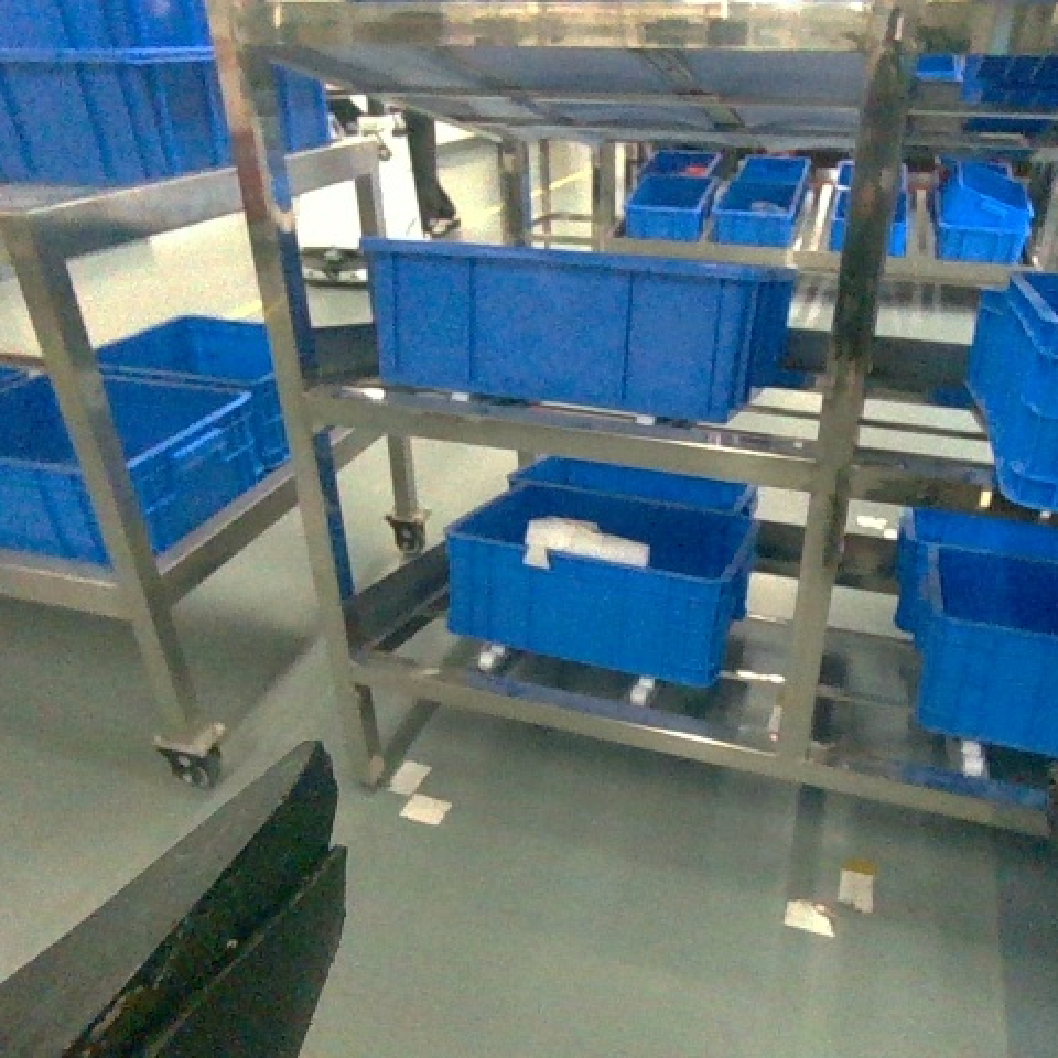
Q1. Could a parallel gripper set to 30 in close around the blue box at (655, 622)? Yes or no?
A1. Yes.

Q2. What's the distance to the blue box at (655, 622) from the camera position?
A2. Approximately 1.237 m.

